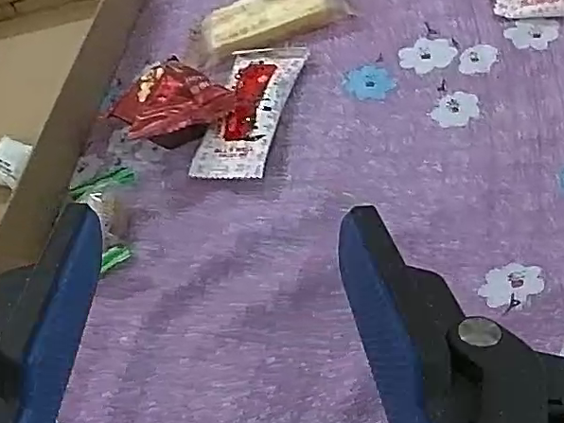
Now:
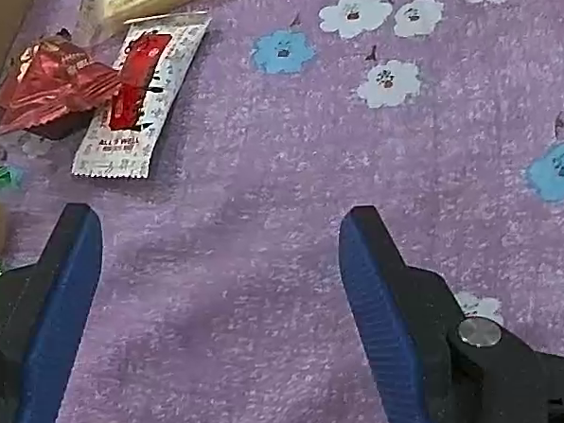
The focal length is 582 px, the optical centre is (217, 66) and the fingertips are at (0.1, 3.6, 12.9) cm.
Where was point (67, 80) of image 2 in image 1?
[189, 98]
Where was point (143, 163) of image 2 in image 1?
[257, 167]
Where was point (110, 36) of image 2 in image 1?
[216, 63]
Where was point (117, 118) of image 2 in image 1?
[231, 131]
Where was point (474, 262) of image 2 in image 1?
[522, 241]
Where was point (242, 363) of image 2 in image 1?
[344, 320]
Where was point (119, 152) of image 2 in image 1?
[234, 159]
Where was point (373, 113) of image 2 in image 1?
[443, 131]
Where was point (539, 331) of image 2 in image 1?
out of view
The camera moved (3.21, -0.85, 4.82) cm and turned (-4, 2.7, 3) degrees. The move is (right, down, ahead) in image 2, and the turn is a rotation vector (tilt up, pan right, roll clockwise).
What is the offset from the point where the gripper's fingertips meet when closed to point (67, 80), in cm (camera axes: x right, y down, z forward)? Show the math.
Match in image 1: (189, 98)
Lens distortion: small
Corrected for the turn = (189, 98) rotated by (4, -2.7, -3) degrees = (162, 60)
Disparity in x = 162 - 67 = 95 px
Pixels from centre = 162 - 217 = -55 px
Depth = (focal length · move right - pixels from centre · move ahead) / disparity = (582 · 3.21 - (-55) · 4.82) / 95 = (1868.22 - (-265.1)) / 95 = 2133.32 / 95 = 22.5 cm
Right of the camera = (x - centre x) · depth / focal length = (67 - 217) · 22.5 / 582 = -5.8 cm
Down from the camera = (y - centre y) · depth / focal length = (80 - 66) · 22.5 / 582 = 0.5 cm
From the fingertips = (right, down, depth) - fingertips = (-5.8, 0.5, 22.5) - (0.1, 3.6, 12.9) = (-5.9, -3.1, 9.6) cm
If I closed now, would that point be between the fingertips? no
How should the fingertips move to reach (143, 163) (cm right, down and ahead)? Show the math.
Match in image 1: (257, 167)
Lens distortion: small
Corrected for the turn = (257, 167) rotated by (4, -2.7, -3) degrees = (233, 124)
Disparity in x = 233 - 143 = 90 px
Pixels from centre = 233 - 217 = 16 px
Depth = (focal length · move right - pixels from centre · move ahead) / disparity = (582 · 3.21 - 16 · 4.82) / 90 = (1868.22 - 77.12) / 90 = 1791.1 / 90 = 19.9 cm
Right of the camera = (x - centre x) · depth / focal length = (143 - 217) · 19.9 / 582 = -2.5 cm
Down from the camera = (y - centre y) · depth / focal length = (163 - 66) · 19.9 / 582 = 3.3 cm
From the fingertips = (right, down, depth) - fingertips = (-2.5, 3.3, 19.9) - (0.1, 3.6, 12.9) = (-2.6, -0.3, 7.0) cm
If I closed now, would that point be between the fingertips? no
